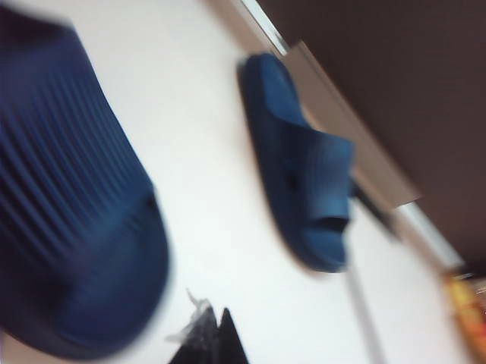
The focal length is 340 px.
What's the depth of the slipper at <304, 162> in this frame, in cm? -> around 36.5 centimetres
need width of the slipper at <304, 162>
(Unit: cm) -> around 11.1 centimetres
